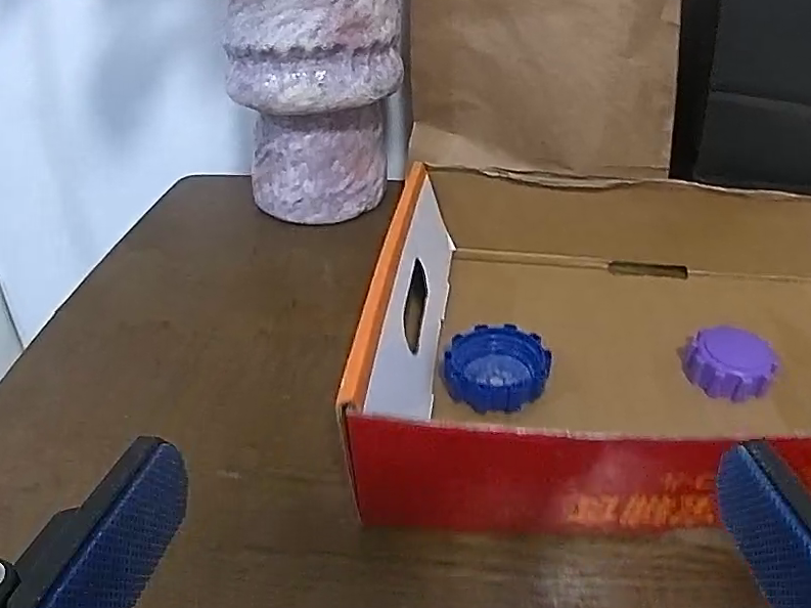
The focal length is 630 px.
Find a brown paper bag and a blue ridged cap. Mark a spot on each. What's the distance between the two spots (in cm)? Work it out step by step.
Brown paper bag: pixel (542, 18), depth ≈ 42.6 cm
Blue ridged cap: pixel (498, 366), depth ≈ 31.2 cm
Difference in the image plane ≈ 22.9 cm
Depth difference = 42.6 − 31.2 = 11.4 cm
Distance = √(difference in the image plane² + depth difference²) = √(22.9² + 11.4²) = 25.6 cm
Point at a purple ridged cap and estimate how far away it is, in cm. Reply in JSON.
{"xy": [728, 361], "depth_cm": 31.6}
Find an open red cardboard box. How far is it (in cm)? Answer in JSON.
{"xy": [660, 489], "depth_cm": 21.9}
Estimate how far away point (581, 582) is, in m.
0.224
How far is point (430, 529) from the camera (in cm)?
24.5
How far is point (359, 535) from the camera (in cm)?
24.3
